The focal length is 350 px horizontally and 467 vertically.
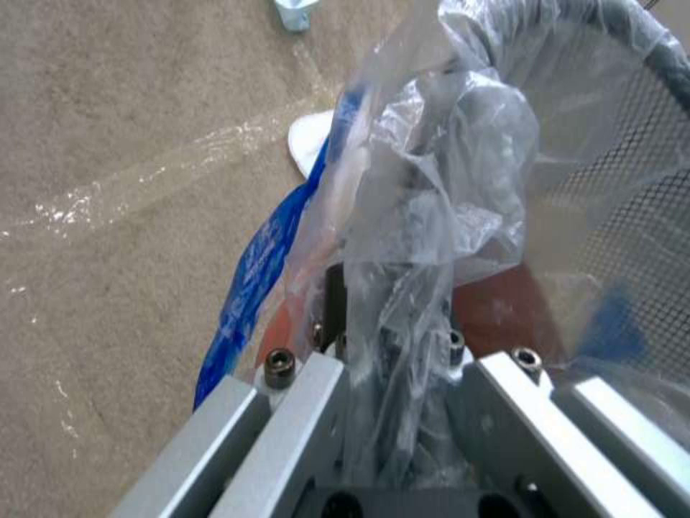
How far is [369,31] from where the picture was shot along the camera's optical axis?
0.921 metres

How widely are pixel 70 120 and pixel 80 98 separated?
2.8 centimetres

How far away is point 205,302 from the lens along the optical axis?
0.431 m

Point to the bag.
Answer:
(430, 216)

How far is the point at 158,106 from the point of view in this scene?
0.474 m

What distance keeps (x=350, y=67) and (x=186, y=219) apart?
510mm

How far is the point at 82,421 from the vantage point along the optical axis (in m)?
0.324

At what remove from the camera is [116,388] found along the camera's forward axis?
0.348 meters

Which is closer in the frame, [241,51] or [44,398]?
[44,398]

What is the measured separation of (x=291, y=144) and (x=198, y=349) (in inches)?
12.05

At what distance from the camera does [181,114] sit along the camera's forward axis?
492 mm

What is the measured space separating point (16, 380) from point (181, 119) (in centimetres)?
29.8

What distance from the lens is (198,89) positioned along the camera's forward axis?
20.58 inches

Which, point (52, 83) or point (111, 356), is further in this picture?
point (52, 83)

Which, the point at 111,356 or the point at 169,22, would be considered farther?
the point at 169,22

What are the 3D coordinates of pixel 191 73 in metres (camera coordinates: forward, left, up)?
(0.525, 0.234, 0.209)

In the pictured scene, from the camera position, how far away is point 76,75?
1.373 ft

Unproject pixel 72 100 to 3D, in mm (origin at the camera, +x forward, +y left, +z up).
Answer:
(406, 323, 139)
